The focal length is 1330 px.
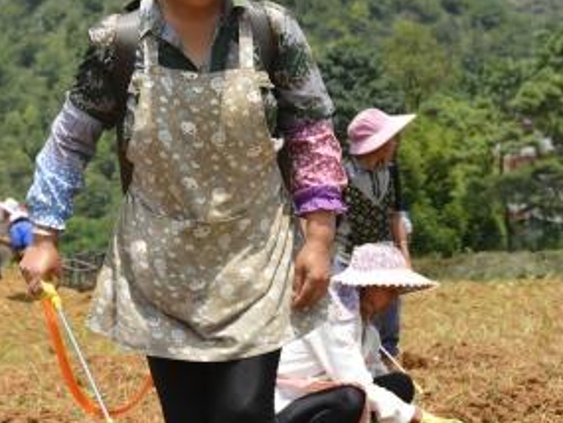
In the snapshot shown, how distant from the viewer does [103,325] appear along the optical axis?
3.25 meters

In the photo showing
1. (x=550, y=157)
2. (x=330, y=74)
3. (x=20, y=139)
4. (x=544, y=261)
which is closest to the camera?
(x=544, y=261)

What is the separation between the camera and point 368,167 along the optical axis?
6.36 m

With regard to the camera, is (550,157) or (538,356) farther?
(550,157)

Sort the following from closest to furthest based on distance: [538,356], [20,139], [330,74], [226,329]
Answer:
[226,329], [538,356], [330,74], [20,139]

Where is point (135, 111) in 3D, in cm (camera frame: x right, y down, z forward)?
(-34, -23, 312)

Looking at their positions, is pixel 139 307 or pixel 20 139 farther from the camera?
pixel 20 139

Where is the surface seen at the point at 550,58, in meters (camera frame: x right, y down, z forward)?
(6.84, -3.89, 34.18)

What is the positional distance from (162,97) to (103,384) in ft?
15.0

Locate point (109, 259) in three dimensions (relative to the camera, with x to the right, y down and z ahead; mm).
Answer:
(-431, 121, 3312)

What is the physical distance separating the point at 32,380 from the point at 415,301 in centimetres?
649

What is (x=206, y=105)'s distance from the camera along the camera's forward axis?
3.10 metres

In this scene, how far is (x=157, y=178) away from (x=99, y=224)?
5335cm

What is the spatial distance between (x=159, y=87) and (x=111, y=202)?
58.5 metres

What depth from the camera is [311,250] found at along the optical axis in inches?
127

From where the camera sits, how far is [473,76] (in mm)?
48256

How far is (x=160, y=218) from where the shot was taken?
10.4ft

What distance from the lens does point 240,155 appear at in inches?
123

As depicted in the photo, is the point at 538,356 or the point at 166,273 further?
the point at 538,356

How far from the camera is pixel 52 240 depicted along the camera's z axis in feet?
10.8

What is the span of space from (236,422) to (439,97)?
3902 cm

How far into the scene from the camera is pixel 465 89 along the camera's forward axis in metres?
48.3

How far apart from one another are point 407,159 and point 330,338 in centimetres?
2530
